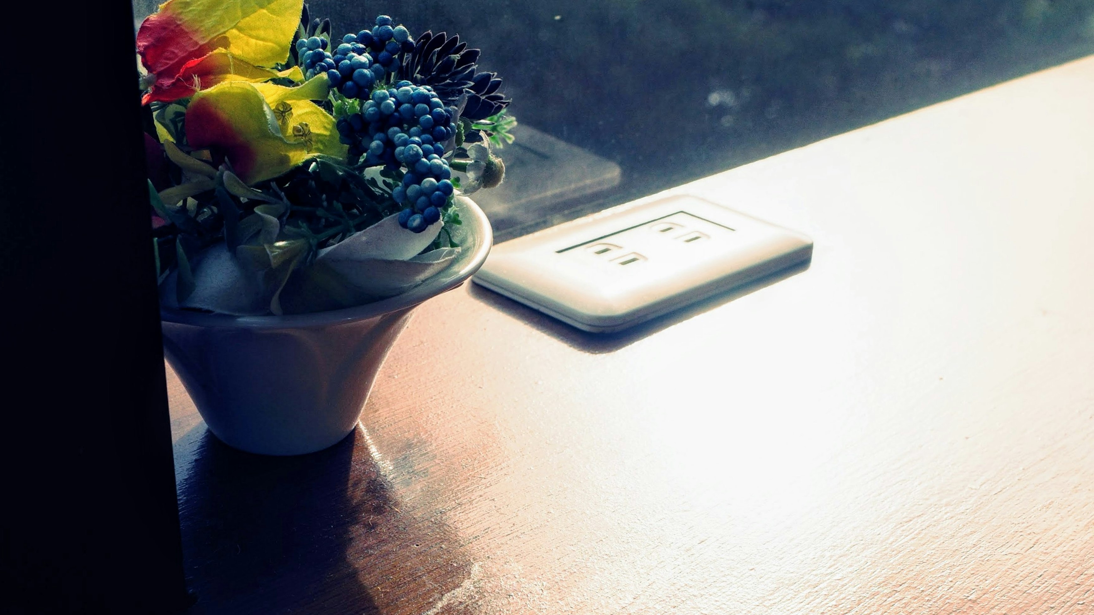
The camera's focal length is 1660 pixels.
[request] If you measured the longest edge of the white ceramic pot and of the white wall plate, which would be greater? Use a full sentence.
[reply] By real-world size, the winner out of the white ceramic pot and the white wall plate is the white wall plate.
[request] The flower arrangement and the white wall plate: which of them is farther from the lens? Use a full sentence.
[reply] Of the flower arrangement and the white wall plate, the one farther from the camera is the white wall plate.
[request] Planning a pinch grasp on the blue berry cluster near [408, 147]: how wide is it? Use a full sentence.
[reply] The estimated width of the blue berry cluster near [408, 147] is 3.0 cm.
